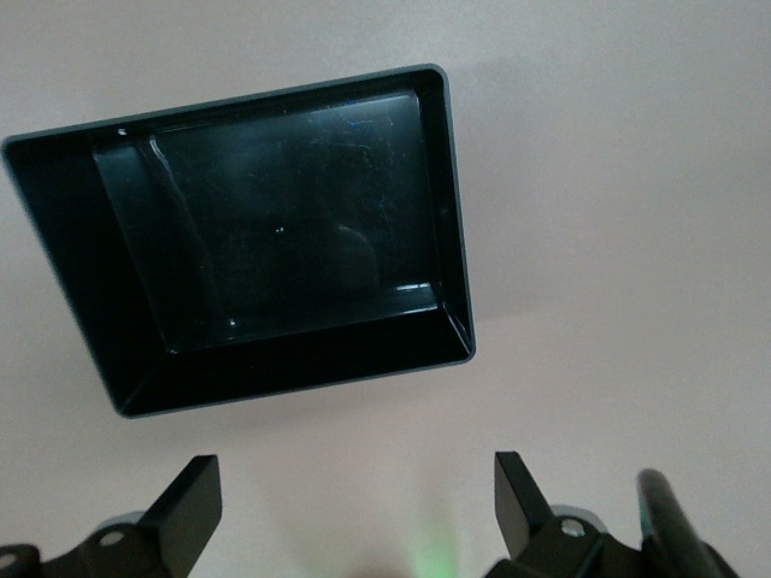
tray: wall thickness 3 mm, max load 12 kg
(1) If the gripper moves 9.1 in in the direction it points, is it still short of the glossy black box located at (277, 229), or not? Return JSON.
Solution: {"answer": true}
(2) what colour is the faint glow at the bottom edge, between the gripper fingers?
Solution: pale green
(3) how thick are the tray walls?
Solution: The tray walls are 3 mm thick.
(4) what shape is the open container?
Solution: It's roughly rectangular with sloped sides and rounded corners.
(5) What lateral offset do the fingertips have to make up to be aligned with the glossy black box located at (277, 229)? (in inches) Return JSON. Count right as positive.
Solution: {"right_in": -3.8}
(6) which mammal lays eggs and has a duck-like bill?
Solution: the platypus
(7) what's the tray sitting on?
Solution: a plain, light-coloured surface
